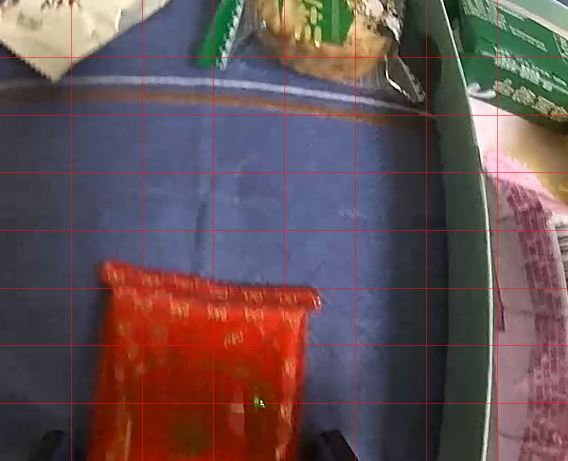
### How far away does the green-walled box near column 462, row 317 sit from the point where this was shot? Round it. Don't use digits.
Twelve centimetres.

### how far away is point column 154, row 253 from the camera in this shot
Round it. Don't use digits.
Twelve centimetres.

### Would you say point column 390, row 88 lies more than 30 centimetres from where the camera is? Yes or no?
No.

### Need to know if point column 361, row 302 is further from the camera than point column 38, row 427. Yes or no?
Yes.

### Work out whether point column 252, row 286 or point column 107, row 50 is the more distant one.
Point column 107, row 50.

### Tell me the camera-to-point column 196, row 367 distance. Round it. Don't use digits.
Eleven centimetres.

